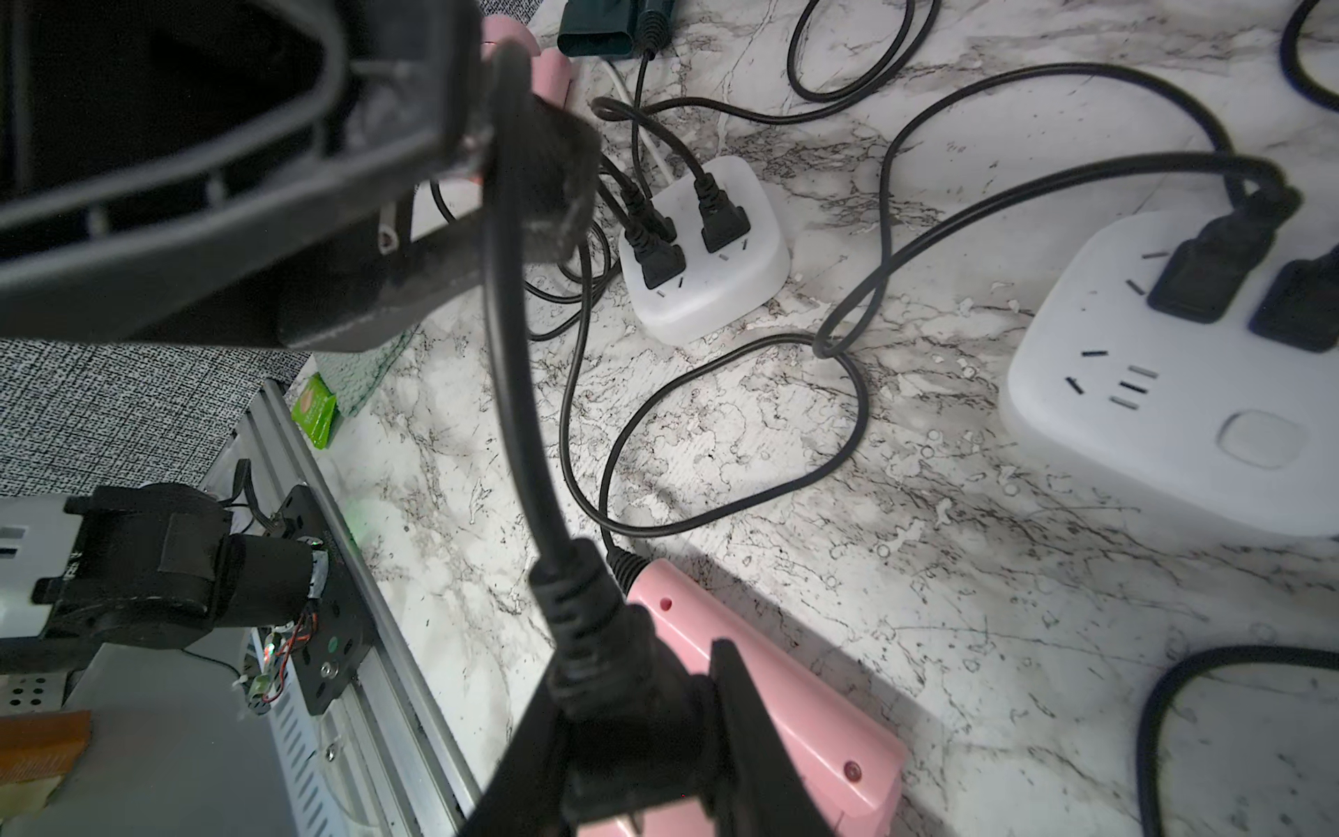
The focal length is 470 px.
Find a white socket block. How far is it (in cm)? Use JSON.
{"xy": [732, 280], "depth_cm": 26.5}
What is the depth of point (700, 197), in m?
0.25
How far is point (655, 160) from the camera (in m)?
0.36
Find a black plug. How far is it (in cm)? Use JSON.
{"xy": [727, 224], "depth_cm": 26.5}
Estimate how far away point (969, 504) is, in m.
0.20
